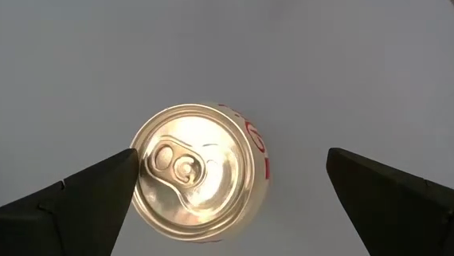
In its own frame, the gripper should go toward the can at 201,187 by 0.013 m left and 0.010 m down.
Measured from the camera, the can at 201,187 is 0.109 m away.
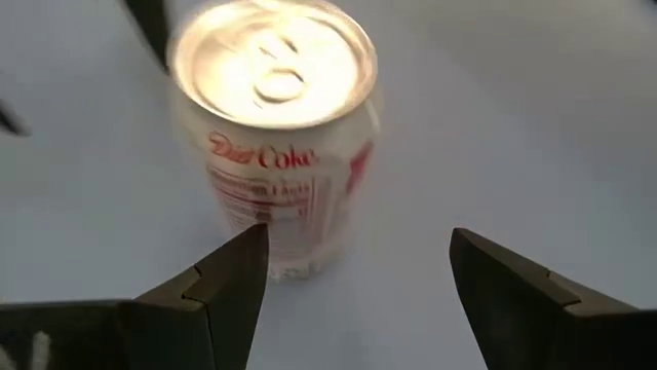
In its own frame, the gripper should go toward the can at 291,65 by 0.023 m left and 0.055 m up.
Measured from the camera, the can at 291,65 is 0.098 m away.
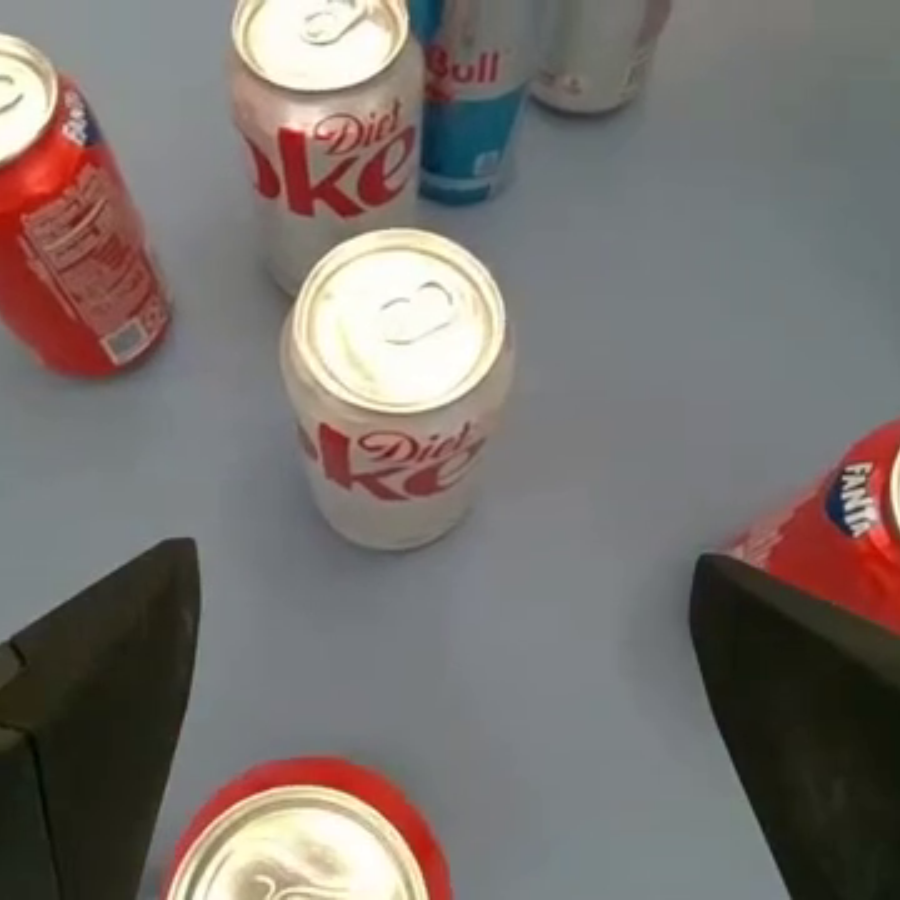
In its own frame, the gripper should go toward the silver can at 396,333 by 0.007 m left and 0.011 m up.
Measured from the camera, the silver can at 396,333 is 0.211 m away.
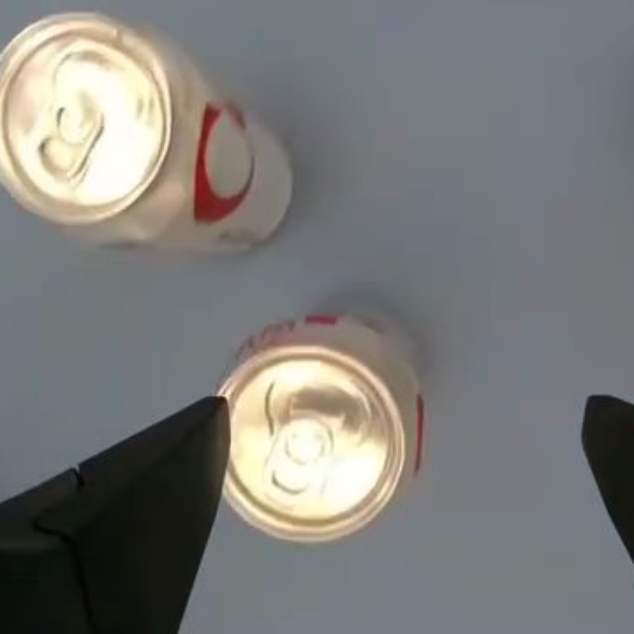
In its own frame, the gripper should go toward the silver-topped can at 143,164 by 0.071 m left and 0.042 m up.
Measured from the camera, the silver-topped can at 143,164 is 0.164 m away.
